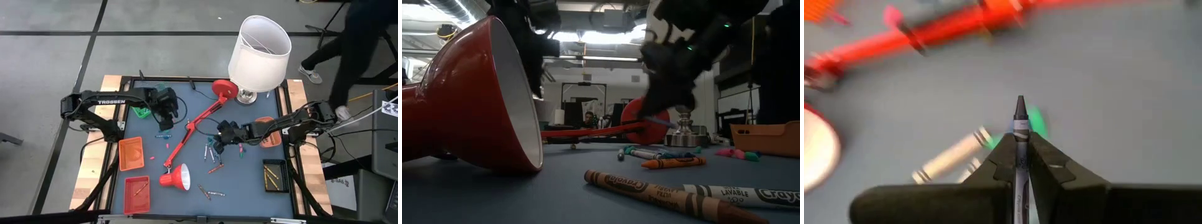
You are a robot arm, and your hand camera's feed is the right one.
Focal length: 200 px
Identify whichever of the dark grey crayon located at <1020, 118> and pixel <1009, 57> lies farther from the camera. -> pixel <1009, 57>
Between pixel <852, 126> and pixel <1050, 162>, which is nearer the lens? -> pixel <1050, 162>
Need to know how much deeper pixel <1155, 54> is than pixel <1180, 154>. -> 24 millimetres
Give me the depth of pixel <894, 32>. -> 204 millimetres
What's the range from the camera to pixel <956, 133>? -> 186 millimetres
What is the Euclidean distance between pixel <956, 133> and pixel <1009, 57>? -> 88 millimetres
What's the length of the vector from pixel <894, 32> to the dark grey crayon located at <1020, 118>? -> 175 millimetres
